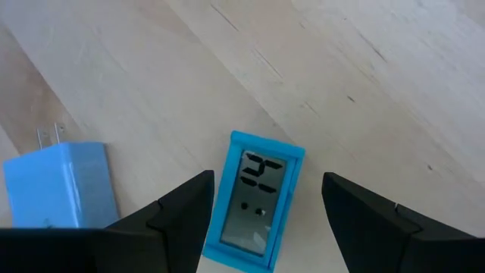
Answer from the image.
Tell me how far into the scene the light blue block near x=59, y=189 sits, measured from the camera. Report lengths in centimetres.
12.3
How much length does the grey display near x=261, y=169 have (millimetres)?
45
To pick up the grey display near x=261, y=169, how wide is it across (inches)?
0.8
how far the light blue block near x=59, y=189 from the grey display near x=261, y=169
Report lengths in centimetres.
10.3
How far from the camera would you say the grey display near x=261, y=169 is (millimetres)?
115
